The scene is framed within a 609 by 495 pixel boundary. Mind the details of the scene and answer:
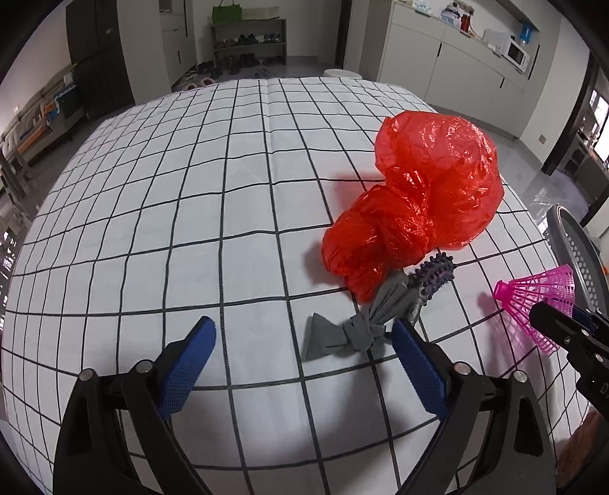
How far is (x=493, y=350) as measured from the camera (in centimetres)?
11.5

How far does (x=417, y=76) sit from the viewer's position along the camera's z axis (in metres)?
1.126

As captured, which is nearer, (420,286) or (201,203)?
(420,286)

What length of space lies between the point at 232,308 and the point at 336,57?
3069mm

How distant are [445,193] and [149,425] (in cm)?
16.9

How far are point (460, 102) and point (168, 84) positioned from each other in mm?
2329

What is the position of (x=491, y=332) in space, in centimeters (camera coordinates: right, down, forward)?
(13.5, 5.6, 12.2)

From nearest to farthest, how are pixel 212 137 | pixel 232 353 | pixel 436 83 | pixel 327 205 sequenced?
pixel 232 353
pixel 327 205
pixel 212 137
pixel 436 83

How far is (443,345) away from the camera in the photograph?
11.9 centimetres

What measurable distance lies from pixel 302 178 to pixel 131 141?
262 mm

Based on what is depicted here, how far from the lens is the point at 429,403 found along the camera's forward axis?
2.52 inches

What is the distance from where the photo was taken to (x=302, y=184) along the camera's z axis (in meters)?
0.181

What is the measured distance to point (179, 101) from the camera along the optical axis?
11.65 inches

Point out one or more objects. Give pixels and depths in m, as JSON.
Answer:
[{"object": "spiky purple-grey toy", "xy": [434, 278], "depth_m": 0.129}, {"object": "crumpled red plastic bag", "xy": [419, 206], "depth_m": 0.120}, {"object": "knotted grey rag", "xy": [342, 334], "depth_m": 0.111}]

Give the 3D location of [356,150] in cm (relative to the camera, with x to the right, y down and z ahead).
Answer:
(5.2, -10.5, 21.5)

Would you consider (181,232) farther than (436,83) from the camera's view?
No

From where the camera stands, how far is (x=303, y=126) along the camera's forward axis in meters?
0.236

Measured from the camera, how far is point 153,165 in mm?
197
